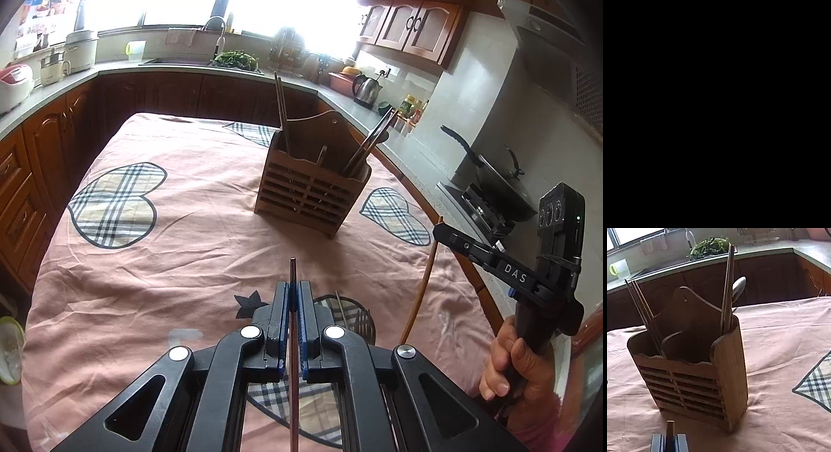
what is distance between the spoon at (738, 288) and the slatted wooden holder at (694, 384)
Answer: 12.9 centimetres
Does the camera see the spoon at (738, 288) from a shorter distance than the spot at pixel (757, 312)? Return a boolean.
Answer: true
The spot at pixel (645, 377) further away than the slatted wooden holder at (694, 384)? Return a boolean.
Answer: true
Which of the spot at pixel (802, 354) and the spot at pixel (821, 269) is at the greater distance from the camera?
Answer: the spot at pixel (821, 269)
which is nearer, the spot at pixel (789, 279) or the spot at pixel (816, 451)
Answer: the spot at pixel (816, 451)
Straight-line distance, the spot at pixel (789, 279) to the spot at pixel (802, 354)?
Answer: 105.8 centimetres
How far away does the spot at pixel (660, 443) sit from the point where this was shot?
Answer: 10.3 centimetres
